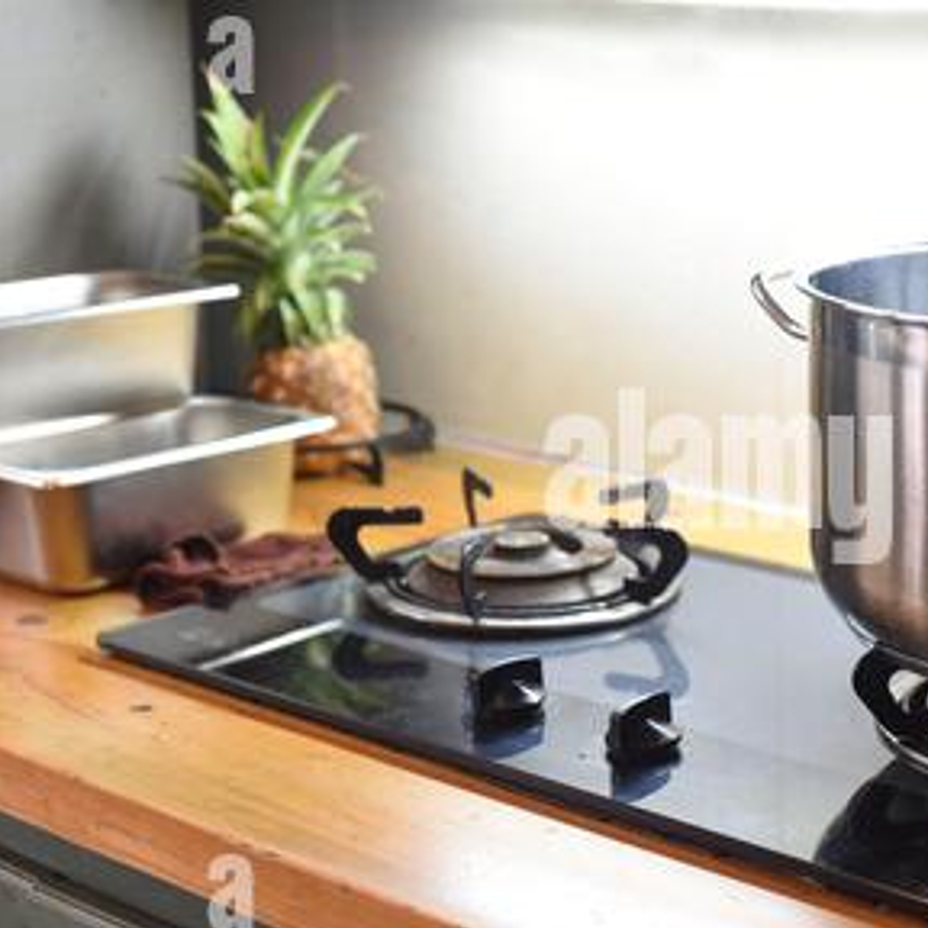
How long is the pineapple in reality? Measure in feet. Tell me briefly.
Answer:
Roughly 1.0 ft.
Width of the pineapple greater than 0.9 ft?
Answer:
Nope.
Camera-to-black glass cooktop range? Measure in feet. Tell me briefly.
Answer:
Roughly 5.9 ft.
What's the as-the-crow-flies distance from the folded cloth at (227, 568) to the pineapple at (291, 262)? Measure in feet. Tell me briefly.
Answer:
Roughly 1.1 ft in a straight line.
